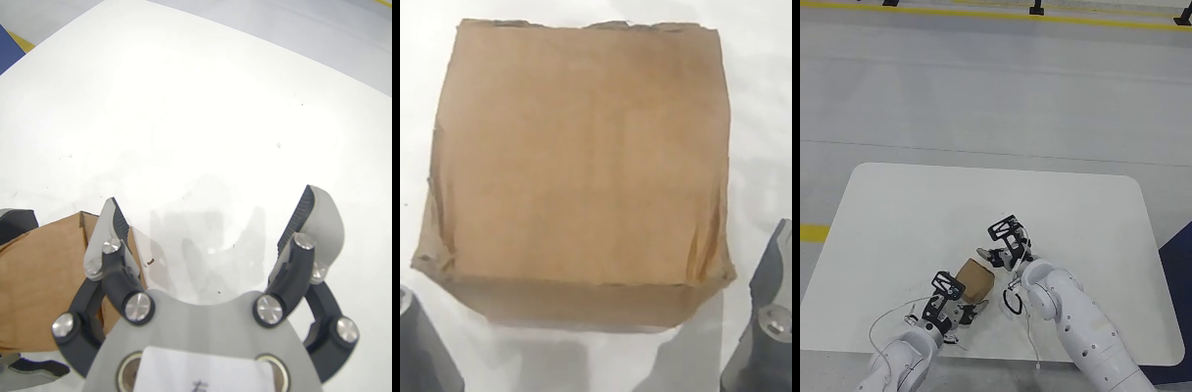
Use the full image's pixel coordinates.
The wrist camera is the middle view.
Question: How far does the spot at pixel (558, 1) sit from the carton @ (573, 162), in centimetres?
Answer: about 19.0 cm

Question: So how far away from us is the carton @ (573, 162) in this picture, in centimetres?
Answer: about 9.9 cm

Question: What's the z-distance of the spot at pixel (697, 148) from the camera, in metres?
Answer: about 0.100 m

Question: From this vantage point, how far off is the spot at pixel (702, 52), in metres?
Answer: about 0.114 m

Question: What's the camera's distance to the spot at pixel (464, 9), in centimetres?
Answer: about 24.6 cm

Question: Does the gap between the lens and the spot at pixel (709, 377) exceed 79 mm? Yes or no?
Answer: yes

